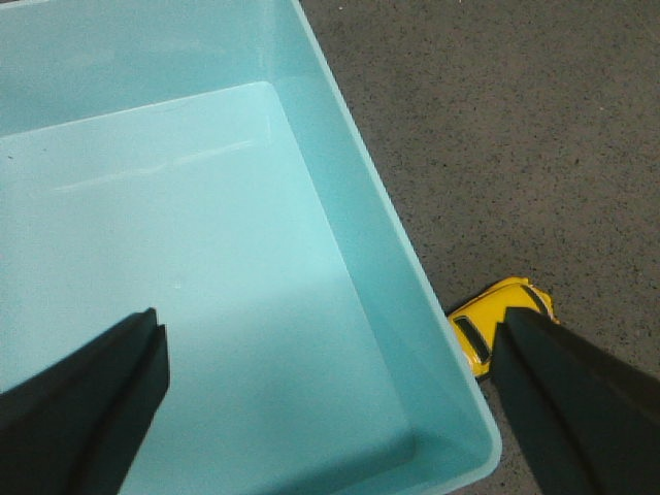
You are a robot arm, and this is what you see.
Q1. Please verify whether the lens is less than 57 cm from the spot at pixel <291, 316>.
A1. yes

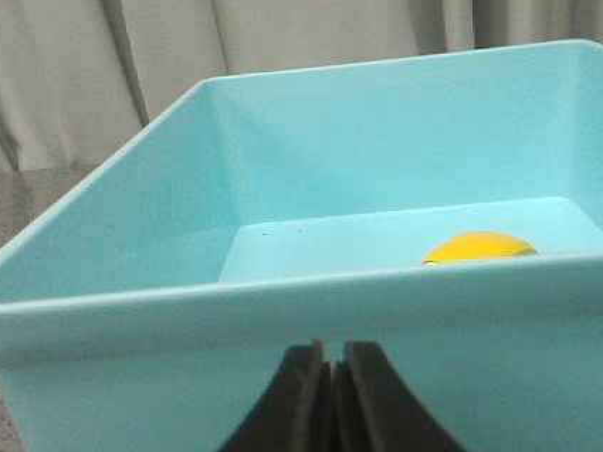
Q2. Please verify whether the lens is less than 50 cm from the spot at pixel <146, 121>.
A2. no

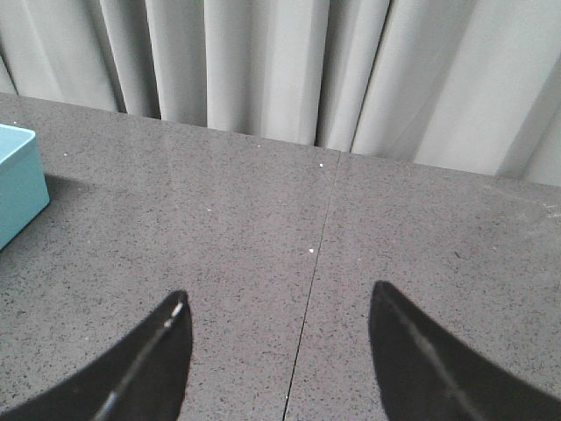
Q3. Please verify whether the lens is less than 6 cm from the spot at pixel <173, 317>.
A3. no

